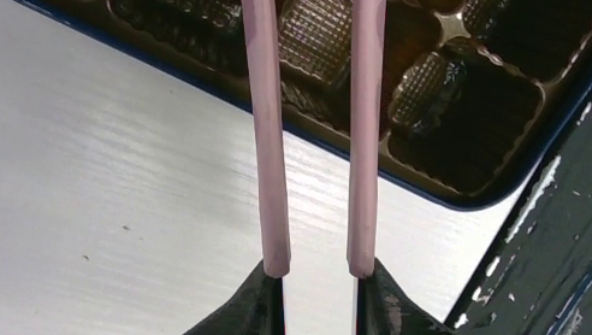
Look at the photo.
- Estimate how far from the lens the spot at (562, 30) is. Use centimetres. Just the number.
= 16.5
- distance from the spot at (60, 40) to the spot at (31, 311) (centimetres)? Just the number.
= 11.1
- Need depth of the spot at (31, 311) from the camera. Use centimetres. Just the number.
= 21.5
- I need the actual distance from the spot at (215, 158) to the spot at (489, 204), not the on-screen one. Use centimetres. Just the number.
= 10.3
- Distance of the spot at (215, 158) from the lens (centimetres)? Just the number.
= 20.5
- The spot at (25, 142) — depth (centimetres)? Just the number.
= 19.1
